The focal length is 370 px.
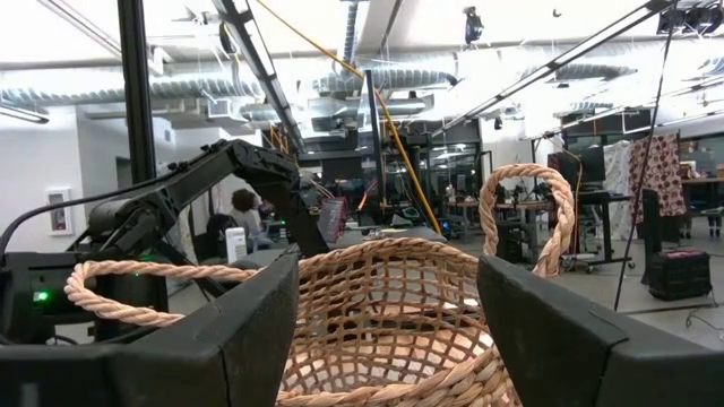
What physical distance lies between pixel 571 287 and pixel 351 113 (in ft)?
11.807

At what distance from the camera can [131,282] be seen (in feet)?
1.290

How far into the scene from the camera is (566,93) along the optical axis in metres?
5.277

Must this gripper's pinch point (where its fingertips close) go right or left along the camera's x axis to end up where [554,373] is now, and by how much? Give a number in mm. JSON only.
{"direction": "right", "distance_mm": 27}

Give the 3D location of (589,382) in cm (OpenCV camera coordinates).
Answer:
(3.9, 3.0, 6.2)

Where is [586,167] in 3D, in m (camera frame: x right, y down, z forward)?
(2.638, -0.453, 4.256)

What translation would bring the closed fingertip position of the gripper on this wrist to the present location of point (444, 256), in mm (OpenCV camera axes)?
(80, 35, 290)

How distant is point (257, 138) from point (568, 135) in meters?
4.613

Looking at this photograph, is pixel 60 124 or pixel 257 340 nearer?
pixel 257 340

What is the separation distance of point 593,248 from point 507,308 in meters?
5.231

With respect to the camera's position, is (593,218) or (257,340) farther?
(593,218)

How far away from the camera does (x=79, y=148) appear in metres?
4.969

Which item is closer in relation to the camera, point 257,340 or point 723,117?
point 257,340

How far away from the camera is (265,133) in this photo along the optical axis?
217.31 inches

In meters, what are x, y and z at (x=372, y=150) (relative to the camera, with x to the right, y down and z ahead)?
(0.037, -0.171, 1.128)

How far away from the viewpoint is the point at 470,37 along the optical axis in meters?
4.126

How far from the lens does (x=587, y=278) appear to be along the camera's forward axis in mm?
3814

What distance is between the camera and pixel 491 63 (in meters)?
4.656

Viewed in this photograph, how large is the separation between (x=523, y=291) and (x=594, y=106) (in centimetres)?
634.1

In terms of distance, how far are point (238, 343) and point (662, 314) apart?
3.769 metres

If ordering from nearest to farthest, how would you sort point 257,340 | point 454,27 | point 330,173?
point 257,340, point 454,27, point 330,173

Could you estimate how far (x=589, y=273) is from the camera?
13.114ft

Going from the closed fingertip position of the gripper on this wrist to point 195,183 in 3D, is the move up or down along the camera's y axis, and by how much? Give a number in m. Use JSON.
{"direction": "up", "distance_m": 0.049}

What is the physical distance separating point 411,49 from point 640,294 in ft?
11.823

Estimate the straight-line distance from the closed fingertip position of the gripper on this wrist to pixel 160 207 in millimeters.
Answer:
394

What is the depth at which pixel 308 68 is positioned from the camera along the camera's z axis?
15.874 feet

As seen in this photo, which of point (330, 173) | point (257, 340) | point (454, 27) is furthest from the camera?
point (330, 173)
